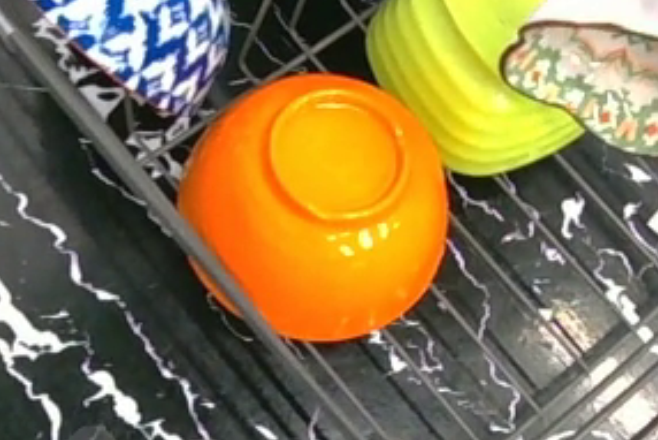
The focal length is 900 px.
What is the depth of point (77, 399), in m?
0.39
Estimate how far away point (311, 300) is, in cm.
35.3
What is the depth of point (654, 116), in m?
0.30
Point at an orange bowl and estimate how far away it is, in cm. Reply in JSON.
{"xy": [316, 190], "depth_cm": 33.9}
